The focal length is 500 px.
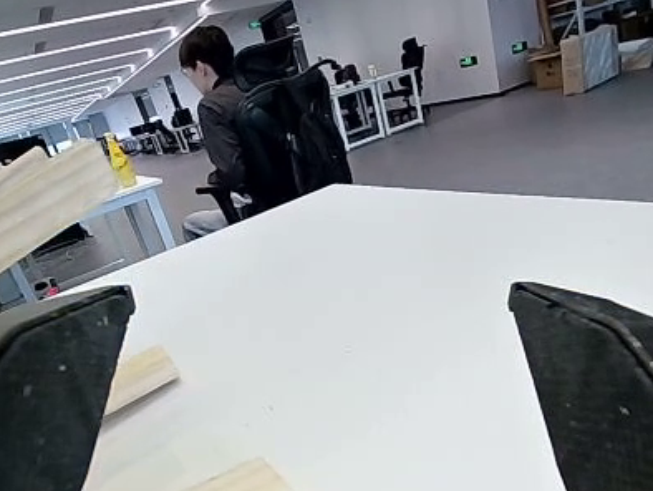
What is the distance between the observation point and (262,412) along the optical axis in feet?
1.090

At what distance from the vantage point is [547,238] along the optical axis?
17.99 inches

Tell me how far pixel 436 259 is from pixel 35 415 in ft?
1.450

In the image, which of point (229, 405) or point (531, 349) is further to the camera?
point (229, 405)

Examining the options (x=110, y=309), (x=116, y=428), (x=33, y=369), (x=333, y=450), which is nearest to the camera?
(x=33, y=369)

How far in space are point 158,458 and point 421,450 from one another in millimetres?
172

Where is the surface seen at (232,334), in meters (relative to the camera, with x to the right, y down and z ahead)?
(-0.086, 0.082, 0.458)

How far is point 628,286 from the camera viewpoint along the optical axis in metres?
0.352

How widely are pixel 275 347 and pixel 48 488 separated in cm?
35.0

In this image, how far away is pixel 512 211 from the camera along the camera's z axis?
542mm

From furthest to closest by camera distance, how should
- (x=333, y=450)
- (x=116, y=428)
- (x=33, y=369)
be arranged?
(x=116, y=428)
(x=333, y=450)
(x=33, y=369)

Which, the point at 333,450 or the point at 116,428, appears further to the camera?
the point at 116,428

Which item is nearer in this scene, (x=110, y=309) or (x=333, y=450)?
(x=110, y=309)

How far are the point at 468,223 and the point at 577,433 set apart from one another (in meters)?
0.487

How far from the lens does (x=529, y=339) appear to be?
0.311 ft

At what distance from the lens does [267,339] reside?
0.432m

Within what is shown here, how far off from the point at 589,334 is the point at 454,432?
0.696ft

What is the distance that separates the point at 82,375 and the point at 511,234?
46.4 centimetres

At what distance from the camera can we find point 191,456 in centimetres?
30.9

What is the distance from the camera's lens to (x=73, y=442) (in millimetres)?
75

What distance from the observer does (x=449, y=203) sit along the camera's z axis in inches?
24.76

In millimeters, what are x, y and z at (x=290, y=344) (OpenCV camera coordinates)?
(-29, 82, 410)

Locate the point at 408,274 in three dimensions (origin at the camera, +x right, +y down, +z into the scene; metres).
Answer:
(0.077, 0.028, 0.474)
